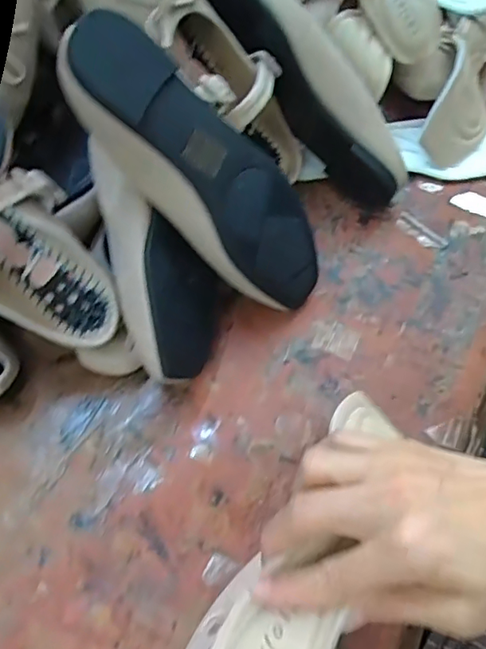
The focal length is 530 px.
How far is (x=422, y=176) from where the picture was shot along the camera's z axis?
0.501 metres

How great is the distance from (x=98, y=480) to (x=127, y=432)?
38mm

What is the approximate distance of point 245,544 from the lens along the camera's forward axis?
1.168ft

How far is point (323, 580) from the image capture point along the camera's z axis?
0.244m

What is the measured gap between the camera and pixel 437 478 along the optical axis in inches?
9.57

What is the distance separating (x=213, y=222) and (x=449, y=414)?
22.2 centimetres

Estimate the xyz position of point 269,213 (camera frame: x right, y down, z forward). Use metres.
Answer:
(0.019, -0.080, 0.380)

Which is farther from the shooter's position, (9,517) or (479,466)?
(9,517)

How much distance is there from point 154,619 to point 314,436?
15.8 centimetres

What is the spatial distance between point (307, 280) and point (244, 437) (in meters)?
0.132

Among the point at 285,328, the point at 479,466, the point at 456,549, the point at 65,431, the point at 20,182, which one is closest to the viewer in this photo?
the point at 456,549

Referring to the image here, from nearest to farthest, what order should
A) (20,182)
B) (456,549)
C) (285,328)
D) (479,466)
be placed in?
1. (456,549)
2. (479,466)
3. (20,182)
4. (285,328)

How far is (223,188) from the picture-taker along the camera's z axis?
0.355m

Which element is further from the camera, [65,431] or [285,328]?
[285,328]

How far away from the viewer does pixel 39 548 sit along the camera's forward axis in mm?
353

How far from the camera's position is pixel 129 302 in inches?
14.56

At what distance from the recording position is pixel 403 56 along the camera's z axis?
1.560 ft

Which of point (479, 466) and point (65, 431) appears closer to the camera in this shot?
point (479, 466)

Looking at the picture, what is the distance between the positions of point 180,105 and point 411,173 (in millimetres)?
254

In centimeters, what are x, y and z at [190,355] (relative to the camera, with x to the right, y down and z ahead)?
(-3.8, 2.3, 38.5)

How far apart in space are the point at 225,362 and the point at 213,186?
0.450ft

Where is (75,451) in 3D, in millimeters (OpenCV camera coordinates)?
(-121, 92, 385)

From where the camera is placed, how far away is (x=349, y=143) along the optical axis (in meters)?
0.439
